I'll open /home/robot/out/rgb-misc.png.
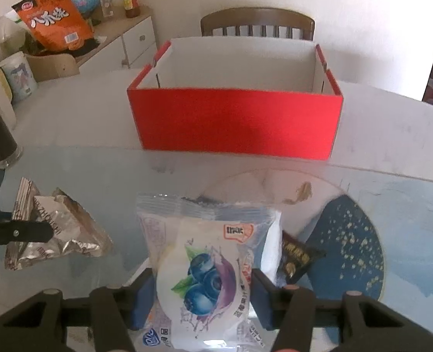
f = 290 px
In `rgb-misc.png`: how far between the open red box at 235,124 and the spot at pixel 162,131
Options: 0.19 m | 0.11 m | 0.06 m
0.11 m
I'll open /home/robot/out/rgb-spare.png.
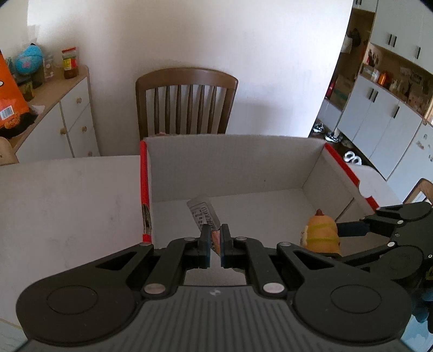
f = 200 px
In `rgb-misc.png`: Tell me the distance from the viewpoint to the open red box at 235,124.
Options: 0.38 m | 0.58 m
0.38 m
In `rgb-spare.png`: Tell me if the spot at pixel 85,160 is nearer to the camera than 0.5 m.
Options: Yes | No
Yes
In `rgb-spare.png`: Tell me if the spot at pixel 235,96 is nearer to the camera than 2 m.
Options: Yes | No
Yes
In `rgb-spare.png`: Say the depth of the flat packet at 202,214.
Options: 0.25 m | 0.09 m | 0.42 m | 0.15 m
0.15 m
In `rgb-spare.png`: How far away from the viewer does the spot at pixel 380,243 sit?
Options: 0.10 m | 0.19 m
0.19 m
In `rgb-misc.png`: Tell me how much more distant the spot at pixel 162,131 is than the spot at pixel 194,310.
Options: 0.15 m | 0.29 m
0.29 m
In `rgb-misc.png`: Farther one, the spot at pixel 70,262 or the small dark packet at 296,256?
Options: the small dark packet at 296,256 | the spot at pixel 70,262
the spot at pixel 70,262
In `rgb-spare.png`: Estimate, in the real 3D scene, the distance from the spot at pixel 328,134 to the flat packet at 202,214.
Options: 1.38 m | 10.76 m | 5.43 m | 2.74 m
2.74 m
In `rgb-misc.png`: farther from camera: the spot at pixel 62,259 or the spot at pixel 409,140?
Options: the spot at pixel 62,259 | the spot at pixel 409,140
the spot at pixel 409,140
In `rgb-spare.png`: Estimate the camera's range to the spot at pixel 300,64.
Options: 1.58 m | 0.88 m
0.88 m
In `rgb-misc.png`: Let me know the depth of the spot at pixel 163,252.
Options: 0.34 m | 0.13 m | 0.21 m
0.13 m
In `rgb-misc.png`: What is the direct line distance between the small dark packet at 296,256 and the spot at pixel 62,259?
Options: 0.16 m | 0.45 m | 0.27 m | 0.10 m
0.27 m
